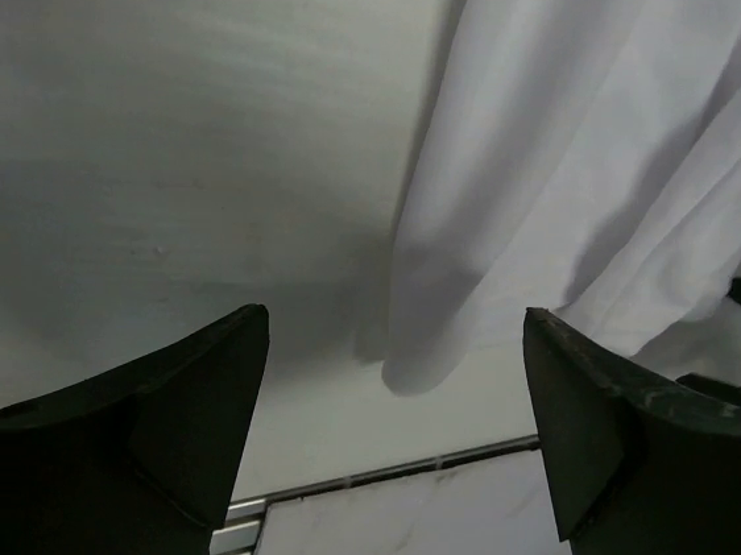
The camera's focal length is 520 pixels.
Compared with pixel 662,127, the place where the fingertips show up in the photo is lower.
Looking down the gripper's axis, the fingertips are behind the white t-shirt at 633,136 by 7cm.
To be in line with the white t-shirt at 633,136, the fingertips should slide 8cm right.
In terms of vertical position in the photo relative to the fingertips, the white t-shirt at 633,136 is further up.
